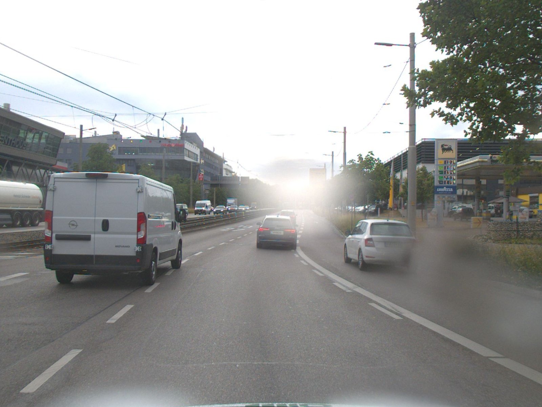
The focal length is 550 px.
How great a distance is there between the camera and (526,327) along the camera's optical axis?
8153 millimetres

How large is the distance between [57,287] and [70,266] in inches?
42.6

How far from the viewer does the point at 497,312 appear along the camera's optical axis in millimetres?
9578

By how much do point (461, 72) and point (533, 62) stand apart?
1.54 metres

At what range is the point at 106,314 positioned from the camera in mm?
8434

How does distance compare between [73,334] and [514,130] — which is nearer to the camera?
[73,334]

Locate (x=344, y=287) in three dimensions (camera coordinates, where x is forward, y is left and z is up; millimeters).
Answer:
(12482, -1669, -1807)

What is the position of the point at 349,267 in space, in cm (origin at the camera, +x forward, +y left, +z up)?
(1745, -248, -194)

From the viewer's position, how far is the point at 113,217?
1013cm

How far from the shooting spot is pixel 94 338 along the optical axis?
22.5ft

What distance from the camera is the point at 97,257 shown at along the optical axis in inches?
398

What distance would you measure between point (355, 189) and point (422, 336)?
116 ft

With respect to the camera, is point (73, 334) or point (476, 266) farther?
point (476, 266)

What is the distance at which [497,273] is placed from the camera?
13.9 meters

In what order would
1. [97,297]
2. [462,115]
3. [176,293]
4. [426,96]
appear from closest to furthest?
[97,297], [176,293], [426,96], [462,115]

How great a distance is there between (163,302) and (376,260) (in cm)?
703

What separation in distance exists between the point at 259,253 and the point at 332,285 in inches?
398

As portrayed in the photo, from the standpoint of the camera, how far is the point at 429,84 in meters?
13.8

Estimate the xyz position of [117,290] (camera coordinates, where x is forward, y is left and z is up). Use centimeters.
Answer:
(1107, 312, -168)

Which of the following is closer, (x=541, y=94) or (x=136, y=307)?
(x=136, y=307)

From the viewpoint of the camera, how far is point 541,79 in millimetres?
12532

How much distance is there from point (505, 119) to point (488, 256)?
3416mm

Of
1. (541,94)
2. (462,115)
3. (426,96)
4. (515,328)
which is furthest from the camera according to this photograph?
(462,115)
